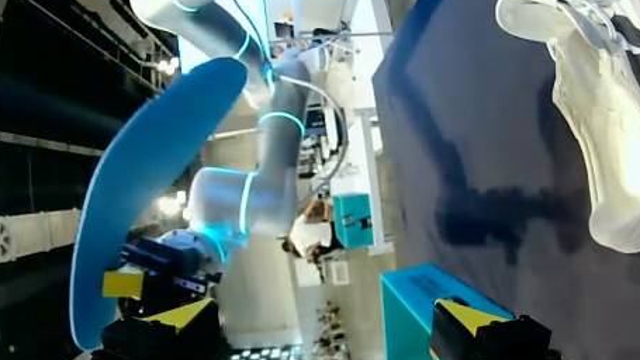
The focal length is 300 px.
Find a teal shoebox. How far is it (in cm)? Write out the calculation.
Position in the image: (352, 217)
Edges: (350, 194), (355, 247)
Apparent size = √((355 − 350)² + (247 − 194)²) = 53 px
Real size ≈ 29.3 cm
Depth = focal length × real size ÷ apparent size = 300 × 29.3 ÷ 53 = 165.8 cm
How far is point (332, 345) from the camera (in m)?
7.431
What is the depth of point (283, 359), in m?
7.486
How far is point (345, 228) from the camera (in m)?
1.603
